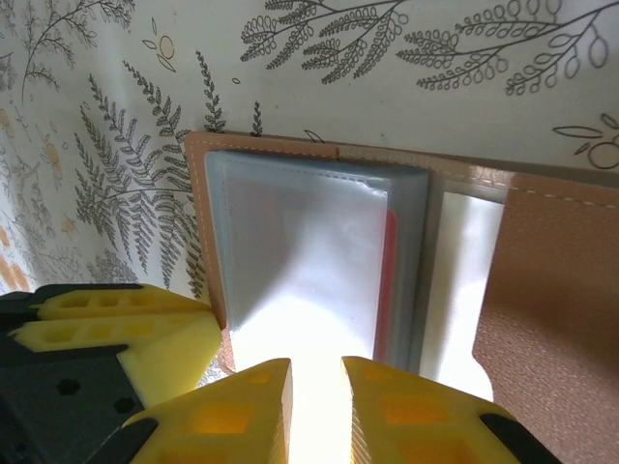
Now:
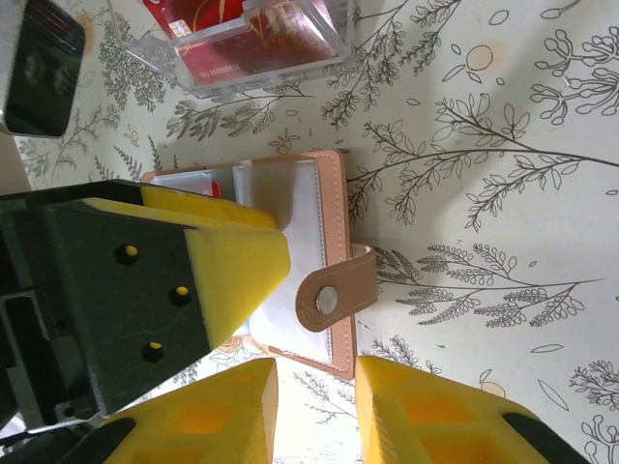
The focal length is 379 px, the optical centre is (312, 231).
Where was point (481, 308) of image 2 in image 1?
out of view
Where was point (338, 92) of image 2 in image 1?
out of view
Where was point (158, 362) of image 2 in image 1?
moved
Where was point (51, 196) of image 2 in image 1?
moved
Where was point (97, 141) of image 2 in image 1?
[91, 47]
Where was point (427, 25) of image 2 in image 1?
out of view
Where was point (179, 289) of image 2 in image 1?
moved
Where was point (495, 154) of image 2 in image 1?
out of view
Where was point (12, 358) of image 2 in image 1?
moved
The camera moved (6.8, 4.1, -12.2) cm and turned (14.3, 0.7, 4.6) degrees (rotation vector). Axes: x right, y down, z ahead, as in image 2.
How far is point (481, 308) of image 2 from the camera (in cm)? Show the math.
In image 1: out of view, so can't triangulate
Depth ~ 15.3 cm
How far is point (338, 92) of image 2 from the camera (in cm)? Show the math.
In image 1: out of view, so can't triangulate
Depth ~ 17.1 cm
